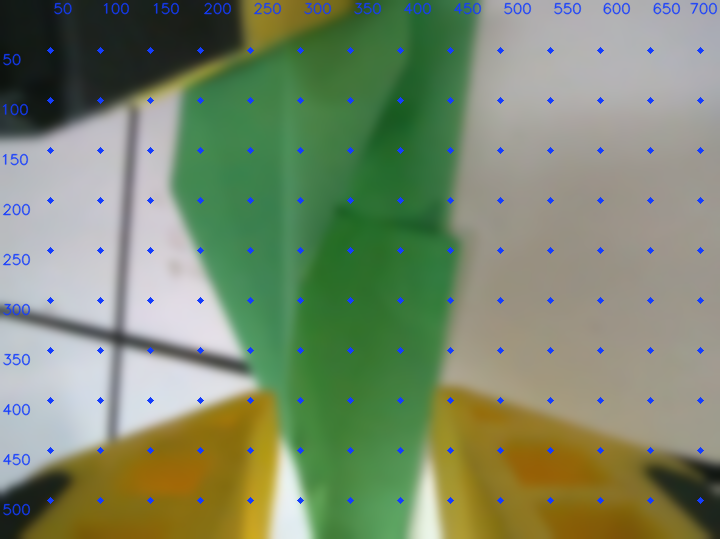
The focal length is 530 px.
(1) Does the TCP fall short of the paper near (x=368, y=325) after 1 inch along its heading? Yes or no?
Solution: Yes
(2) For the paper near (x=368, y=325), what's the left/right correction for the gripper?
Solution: Right by 0.2 inches
